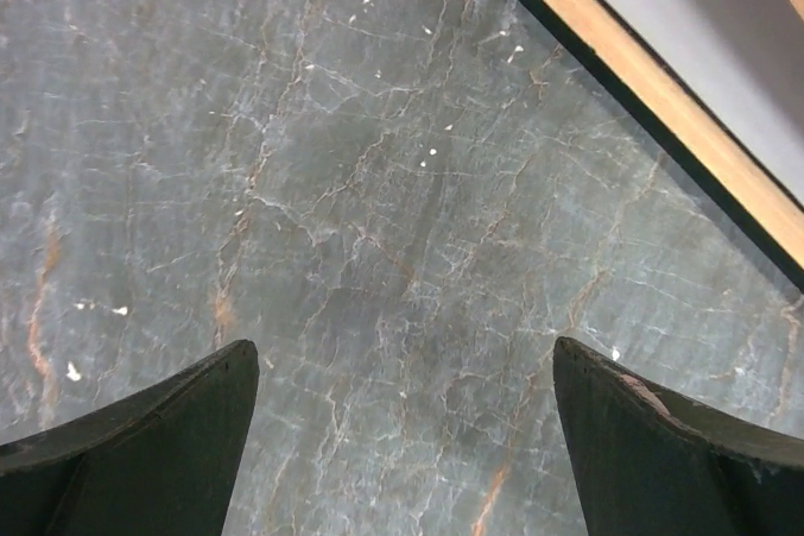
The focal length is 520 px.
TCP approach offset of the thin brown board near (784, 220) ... 7.9 cm
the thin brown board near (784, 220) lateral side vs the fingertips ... right
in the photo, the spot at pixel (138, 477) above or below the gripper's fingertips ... below
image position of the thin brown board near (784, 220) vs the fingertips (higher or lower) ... higher
